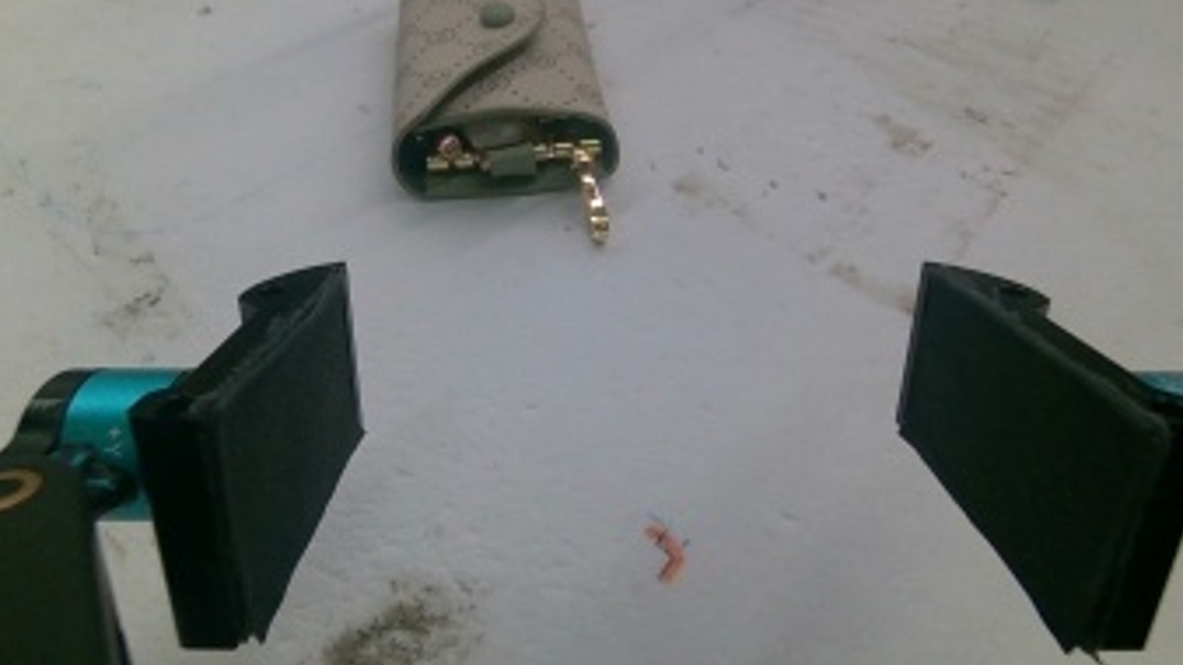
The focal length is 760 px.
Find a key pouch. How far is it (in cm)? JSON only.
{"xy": [505, 134], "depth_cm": 20.6}
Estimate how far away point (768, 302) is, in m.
0.189
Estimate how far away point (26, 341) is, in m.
0.178
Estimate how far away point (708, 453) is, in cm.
16.0
